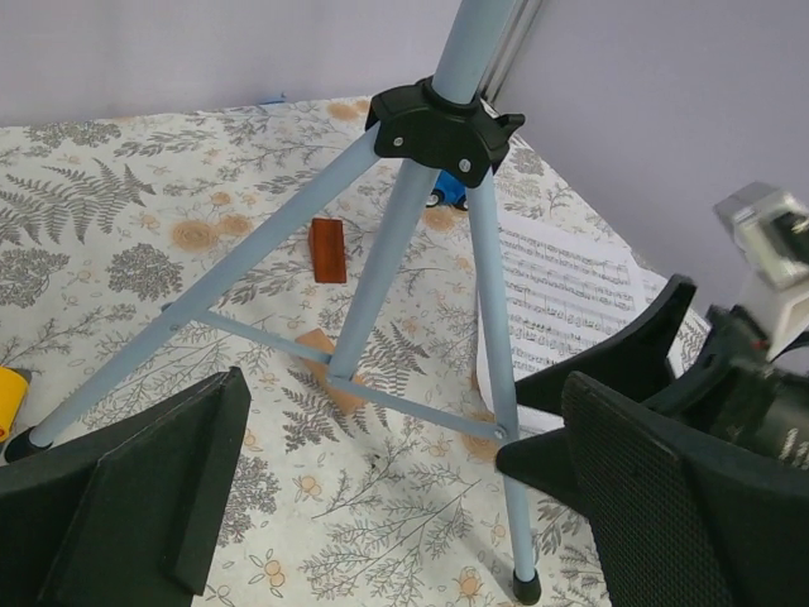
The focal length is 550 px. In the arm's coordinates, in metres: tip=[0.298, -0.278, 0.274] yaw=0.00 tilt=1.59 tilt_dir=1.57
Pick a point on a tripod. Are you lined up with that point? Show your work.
Tripod: pixel (434, 129)
Going straight down, the gripper lands at: (274, 600)
Gap right in the picture ≈ 0.012 m
Gap up in the picture ≈ 0.124 m
Picture right, in the arm's axes = (cos(yaw), sin(yaw)) = (cos(0.00), sin(0.00)) = (1.000, 0.000)
Picture up, in the arm's axes = (-sin(yaw), cos(yaw)) = (0.000, 1.000)
Move = gap right × picture right + gap up × picture up = 0.012 × (1.000, 0.000) + 0.124 × (0.000, 1.000) = (0.012, 0.124) m
Target = tip + move = (0.298, -0.278) + (0.012, 0.124) = (0.310, -0.154) m
Distance to move = √(0.012² + 0.124²) = 0.125 m
Lined up (within 0.02 m)? 0.125 ≥ 0.02, so no
